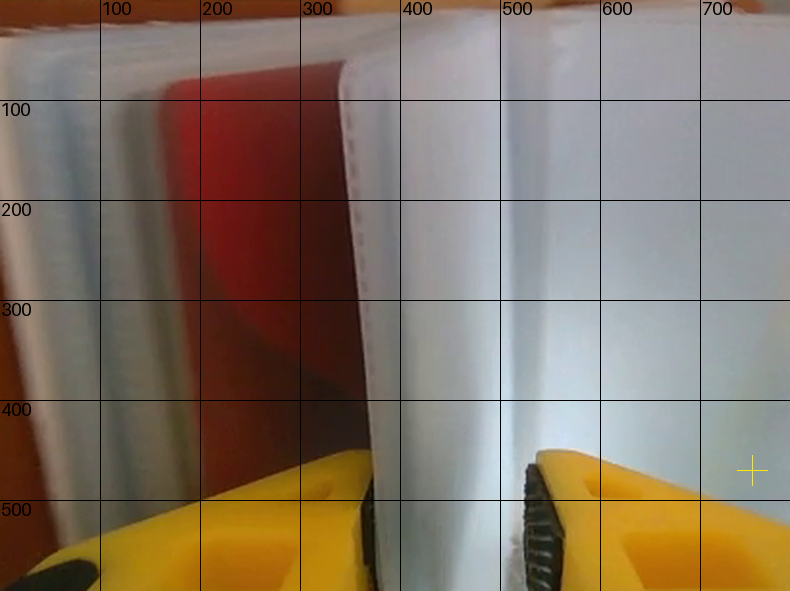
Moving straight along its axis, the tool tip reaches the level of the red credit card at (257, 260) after 1 centimeter.
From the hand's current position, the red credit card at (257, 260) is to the left.
